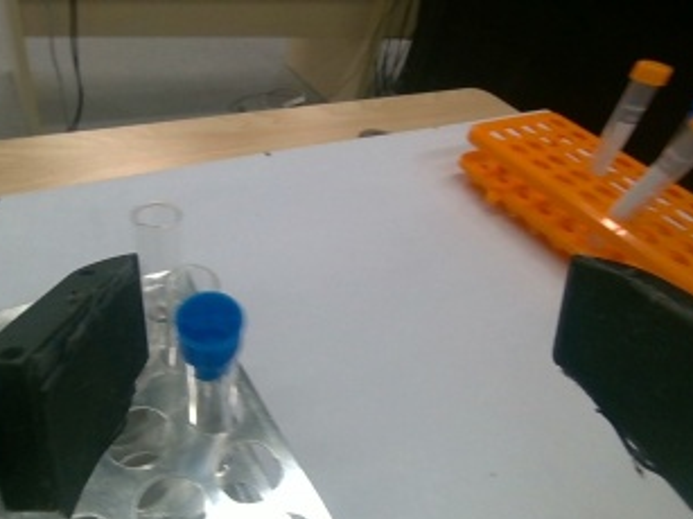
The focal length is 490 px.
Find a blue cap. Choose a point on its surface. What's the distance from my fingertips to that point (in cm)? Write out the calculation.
Where the fingertips would meet: at (343, 279), depth ≈ 11.2 cm
Blue cap: at (208, 319), depth ≈ 11.5 cm
Ahead = object depth − fingertip depth = 11.5 − 11.2 = 0.3 cm
Right of the fingertips ≈ -3.1 cm
Down from the fingertips ≈ 0.9 cm
Distance = √(ahead² + right² + down²) = √(0.3² + (-3.1)² + 0.9²) = 3.2 cm
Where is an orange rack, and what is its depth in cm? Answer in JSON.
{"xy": [685, 242], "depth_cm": 33.3}
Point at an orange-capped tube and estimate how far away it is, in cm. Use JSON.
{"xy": [651, 73], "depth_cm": 33.3}
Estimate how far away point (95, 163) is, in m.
0.385
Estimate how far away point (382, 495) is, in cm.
21.8
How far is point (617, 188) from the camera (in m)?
0.374
